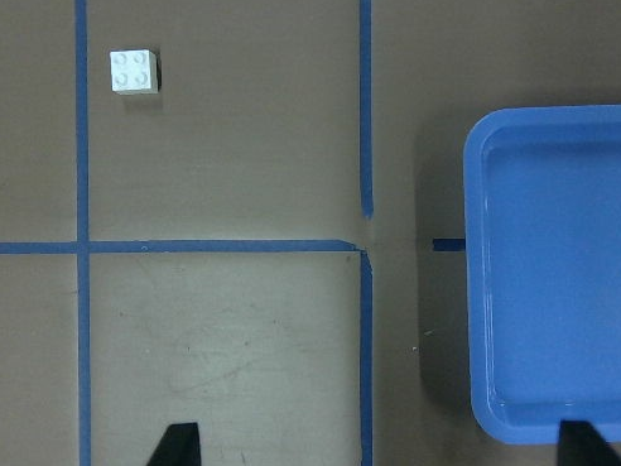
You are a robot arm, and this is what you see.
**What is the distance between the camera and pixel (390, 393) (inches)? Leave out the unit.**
19.4

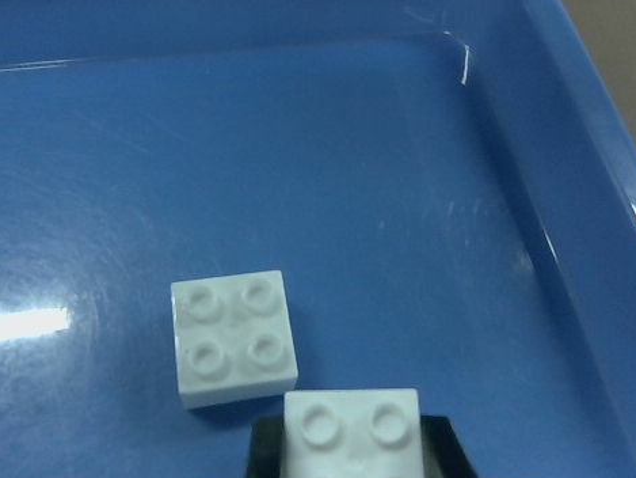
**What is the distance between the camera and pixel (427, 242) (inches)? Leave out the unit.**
8.5

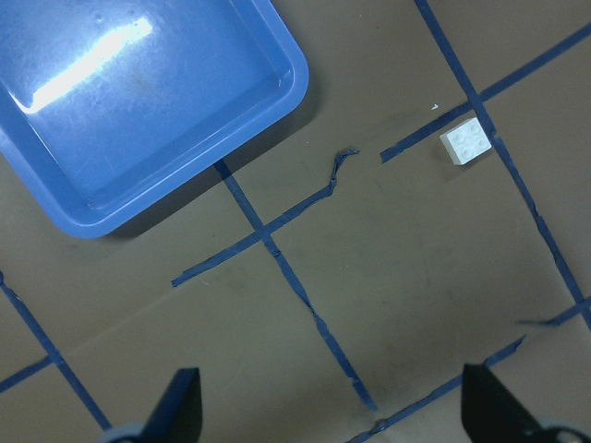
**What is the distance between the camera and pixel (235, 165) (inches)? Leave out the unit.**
15.9

